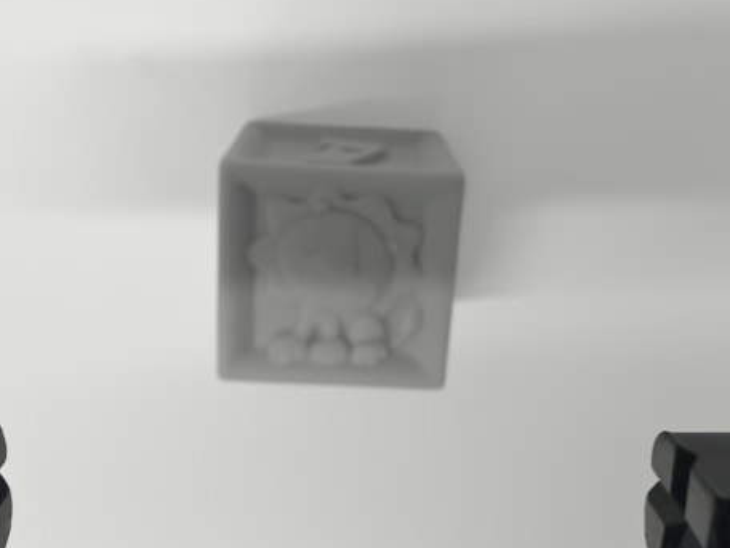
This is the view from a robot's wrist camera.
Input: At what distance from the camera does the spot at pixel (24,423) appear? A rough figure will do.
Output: 26 cm
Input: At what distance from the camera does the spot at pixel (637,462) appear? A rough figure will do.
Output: 26 cm
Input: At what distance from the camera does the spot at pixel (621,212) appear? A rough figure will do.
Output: 24 cm
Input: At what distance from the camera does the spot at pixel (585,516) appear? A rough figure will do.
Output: 27 cm
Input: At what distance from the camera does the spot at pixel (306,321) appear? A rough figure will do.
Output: 19 cm
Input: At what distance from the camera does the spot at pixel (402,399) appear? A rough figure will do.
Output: 26 cm
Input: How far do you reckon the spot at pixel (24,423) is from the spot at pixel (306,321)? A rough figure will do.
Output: 12 cm
